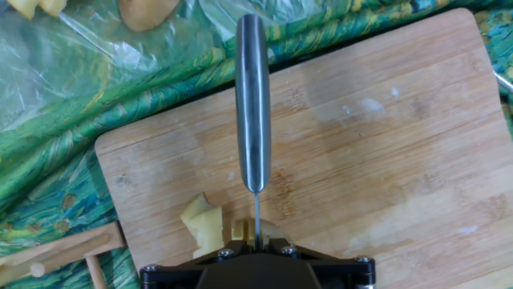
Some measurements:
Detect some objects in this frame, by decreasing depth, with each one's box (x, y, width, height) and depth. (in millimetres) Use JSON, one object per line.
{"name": "wooden cutting board", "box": [96, 10, 417, 279], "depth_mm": 270}
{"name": "yellow potato piece", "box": [190, 207, 34, 51], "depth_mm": 231}

